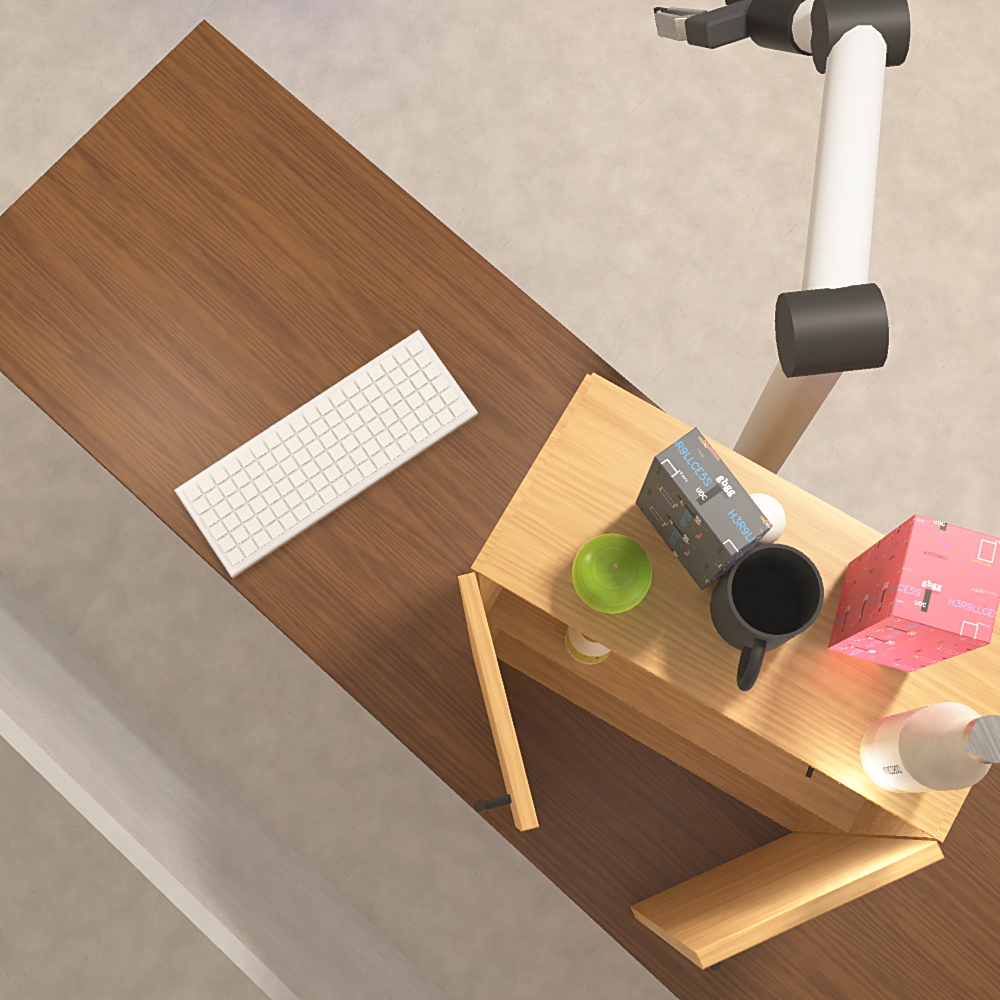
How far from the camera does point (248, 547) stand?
1.774 metres

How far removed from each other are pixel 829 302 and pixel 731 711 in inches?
12.95

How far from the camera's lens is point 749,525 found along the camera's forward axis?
3.384ft

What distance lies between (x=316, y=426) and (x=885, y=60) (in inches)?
31.65

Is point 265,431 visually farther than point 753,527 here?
Yes

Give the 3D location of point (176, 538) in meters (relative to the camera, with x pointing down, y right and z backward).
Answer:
(0.070, -0.586, -2.682)

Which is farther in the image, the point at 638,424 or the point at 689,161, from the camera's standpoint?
the point at 689,161

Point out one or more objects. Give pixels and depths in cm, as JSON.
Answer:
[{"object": "box", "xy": [919, 596], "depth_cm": 98.2}, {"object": "mug", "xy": [765, 603], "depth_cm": 117.5}]

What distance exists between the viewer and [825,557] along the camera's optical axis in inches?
46.74

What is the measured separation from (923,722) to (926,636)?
0.193 ft

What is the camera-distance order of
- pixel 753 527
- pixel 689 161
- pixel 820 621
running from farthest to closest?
pixel 689 161
pixel 820 621
pixel 753 527

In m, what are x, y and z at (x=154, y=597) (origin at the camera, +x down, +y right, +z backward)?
(0.175, -0.621, -2.660)

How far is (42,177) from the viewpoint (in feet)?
6.211

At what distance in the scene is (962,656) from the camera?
1.170 m

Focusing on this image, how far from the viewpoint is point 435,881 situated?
2.555 meters

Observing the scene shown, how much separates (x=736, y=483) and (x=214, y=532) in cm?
90.0

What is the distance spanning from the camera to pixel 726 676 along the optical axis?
1167 mm

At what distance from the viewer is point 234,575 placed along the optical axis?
1.773 meters
